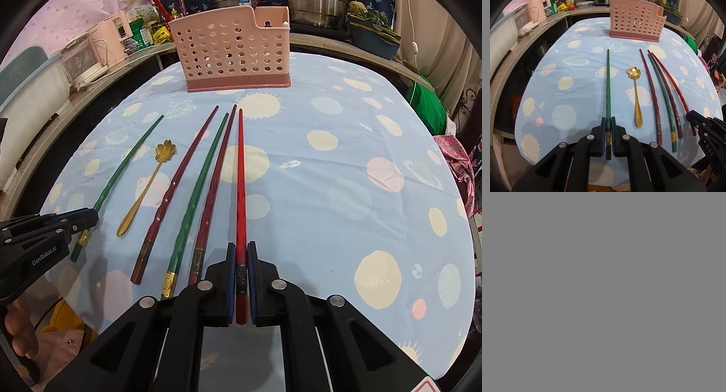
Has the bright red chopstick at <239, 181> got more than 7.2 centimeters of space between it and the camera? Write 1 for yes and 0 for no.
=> 1
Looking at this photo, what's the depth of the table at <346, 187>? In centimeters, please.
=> Close to 15.1 centimeters.
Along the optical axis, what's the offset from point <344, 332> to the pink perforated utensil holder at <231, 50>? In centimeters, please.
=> Estimated 18.1 centimeters.
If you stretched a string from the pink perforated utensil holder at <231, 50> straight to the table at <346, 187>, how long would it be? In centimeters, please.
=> Looks like 25.0 centimeters.
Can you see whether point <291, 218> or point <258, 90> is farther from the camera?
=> It would be point <258, 90>.
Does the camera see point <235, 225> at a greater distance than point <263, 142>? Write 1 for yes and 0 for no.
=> 0
